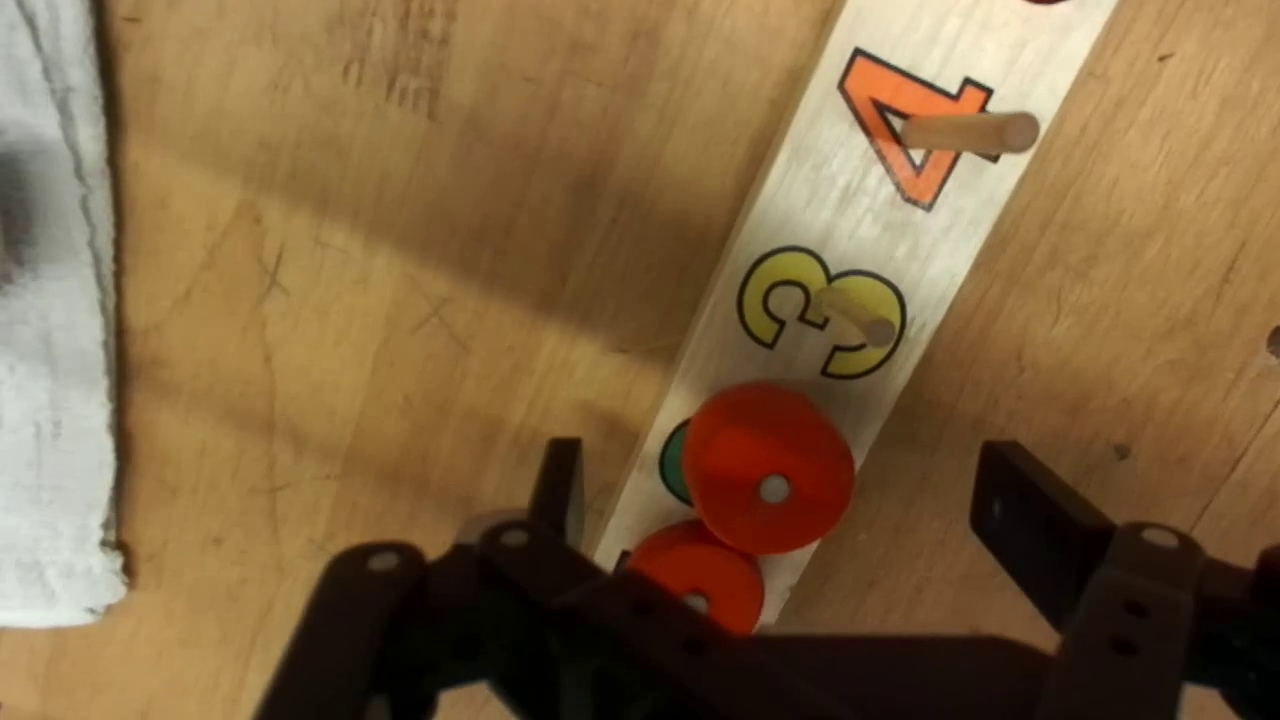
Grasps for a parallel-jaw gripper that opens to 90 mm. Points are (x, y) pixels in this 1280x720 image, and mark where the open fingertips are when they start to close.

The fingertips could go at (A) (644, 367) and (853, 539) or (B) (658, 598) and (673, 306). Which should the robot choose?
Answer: A

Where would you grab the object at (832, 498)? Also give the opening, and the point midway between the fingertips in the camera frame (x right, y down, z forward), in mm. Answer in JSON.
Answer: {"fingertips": [[646, 499], [876, 405]], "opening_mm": 60, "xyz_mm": [28, 22, 178]}

